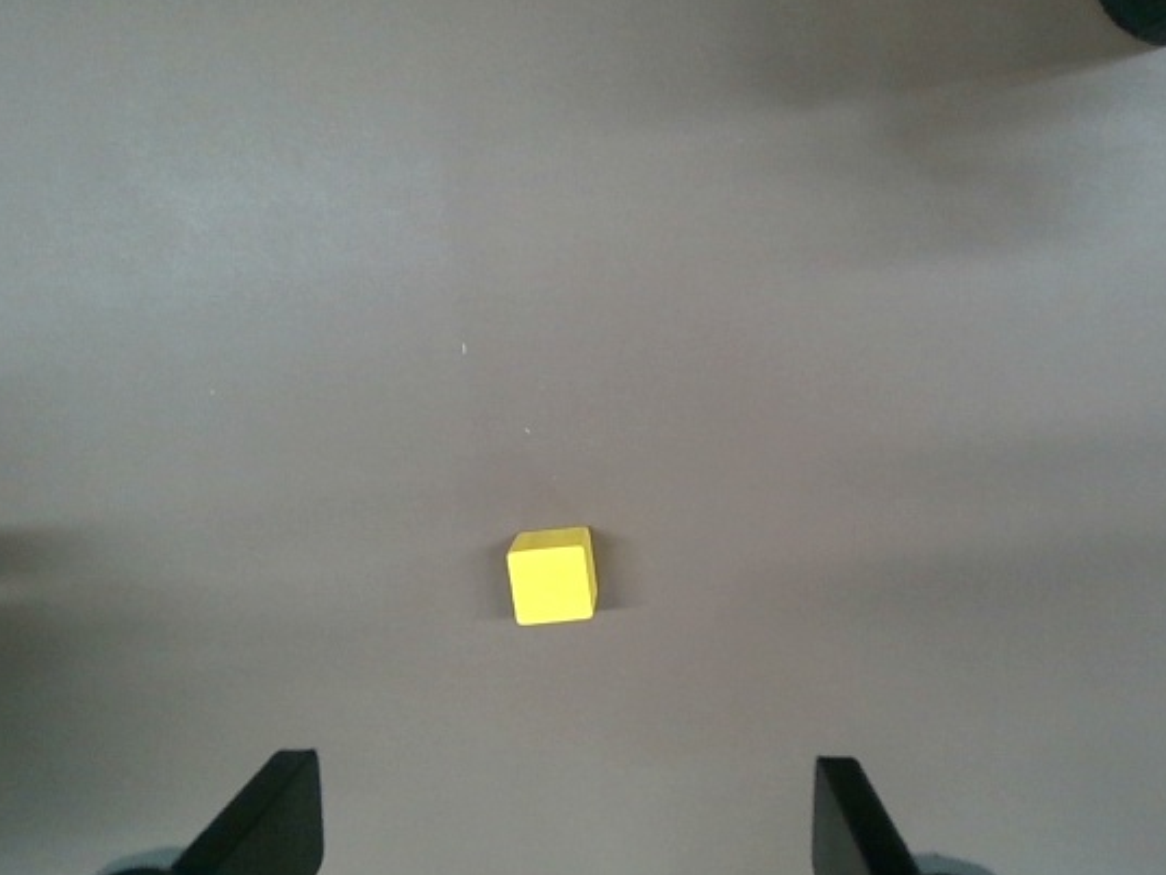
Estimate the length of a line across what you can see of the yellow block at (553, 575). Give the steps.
Actual size ≈ 5.2 cm
Opposite edges: (511, 580), (594, 571)
Apparent size = √((594 - 511)² + (580 - 571)²) = 83 px
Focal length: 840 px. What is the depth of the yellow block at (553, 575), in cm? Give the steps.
Depth = focal length × actual size / apparent size = 840 × 5.2 / 83 = 52.6 cm
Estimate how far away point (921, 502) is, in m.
0.567
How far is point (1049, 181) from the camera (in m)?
0.523
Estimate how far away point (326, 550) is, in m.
0.584
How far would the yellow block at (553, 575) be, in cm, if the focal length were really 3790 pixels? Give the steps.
Depth = focal length × actual size / apparent size = 3790 × 5.2 / 83 = 237.4 cm
